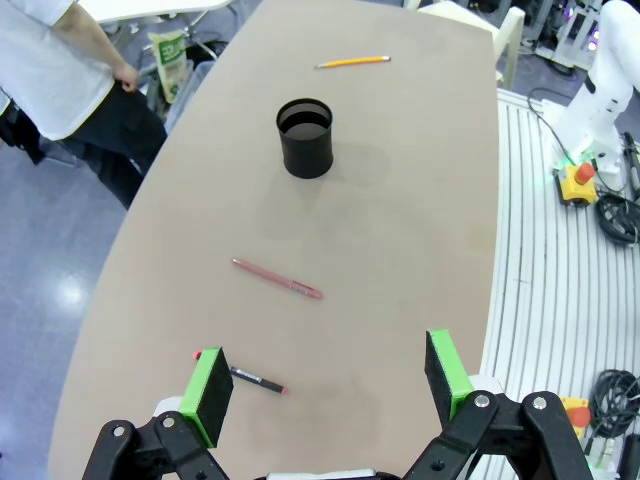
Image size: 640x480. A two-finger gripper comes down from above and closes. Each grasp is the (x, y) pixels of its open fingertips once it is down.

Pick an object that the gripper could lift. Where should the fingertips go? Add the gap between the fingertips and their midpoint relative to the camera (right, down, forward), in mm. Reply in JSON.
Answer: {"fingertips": [[277, 152], [336, 141]], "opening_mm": 88, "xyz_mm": [-20, -146, 517]}

